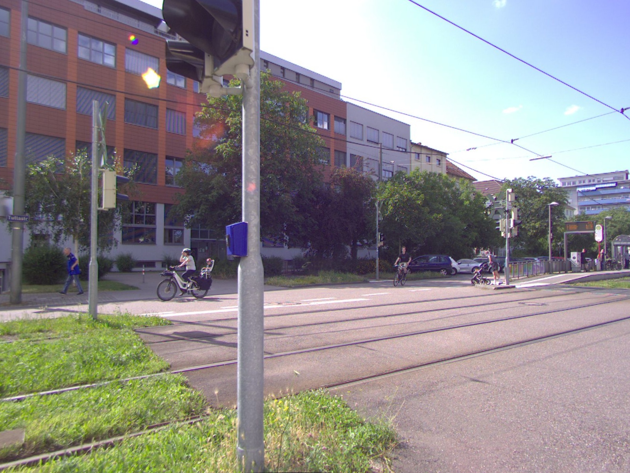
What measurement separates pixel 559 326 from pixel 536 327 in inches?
18.6

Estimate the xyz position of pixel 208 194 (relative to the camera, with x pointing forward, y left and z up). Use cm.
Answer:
(2122, 595, 221)

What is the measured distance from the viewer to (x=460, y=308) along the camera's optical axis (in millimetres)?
9810

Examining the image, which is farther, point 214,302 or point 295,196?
point 295,196

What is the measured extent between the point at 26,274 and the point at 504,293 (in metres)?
20.2

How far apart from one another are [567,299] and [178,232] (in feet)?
103

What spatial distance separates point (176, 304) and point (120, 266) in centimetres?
2213

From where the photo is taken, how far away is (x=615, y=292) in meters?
14.6

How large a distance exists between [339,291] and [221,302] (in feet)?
16.8

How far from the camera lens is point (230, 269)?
2.27 metres

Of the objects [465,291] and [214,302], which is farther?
[465,291]

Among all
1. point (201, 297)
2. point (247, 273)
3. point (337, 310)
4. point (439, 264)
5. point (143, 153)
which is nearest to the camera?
point (247, 273)

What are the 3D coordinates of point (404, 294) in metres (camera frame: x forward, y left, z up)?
(13.18, -3.00, -1.87)

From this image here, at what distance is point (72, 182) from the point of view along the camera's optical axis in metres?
16.2

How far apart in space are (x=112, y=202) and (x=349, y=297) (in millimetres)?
7434

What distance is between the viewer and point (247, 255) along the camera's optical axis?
90.9 inches

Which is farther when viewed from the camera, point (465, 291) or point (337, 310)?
point (465, 291)

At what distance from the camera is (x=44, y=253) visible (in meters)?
17.6

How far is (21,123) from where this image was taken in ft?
38.8

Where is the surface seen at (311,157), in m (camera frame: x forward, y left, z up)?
(26.86, 0.29, 5.25)

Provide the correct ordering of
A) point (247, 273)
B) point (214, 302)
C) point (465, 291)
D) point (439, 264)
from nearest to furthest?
point (247, 273) < point (214, 302) < point (465, 291) < point (439, 264)

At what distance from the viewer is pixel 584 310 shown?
9748 mm

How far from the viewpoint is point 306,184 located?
27051 mm
